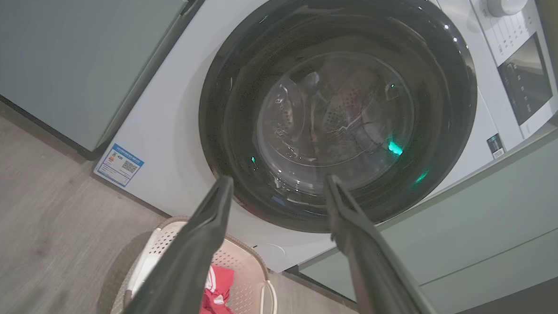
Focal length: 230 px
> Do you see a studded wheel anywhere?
no
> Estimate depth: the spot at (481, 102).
40.3 cm
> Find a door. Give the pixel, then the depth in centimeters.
(337, 108), 44.5 cm
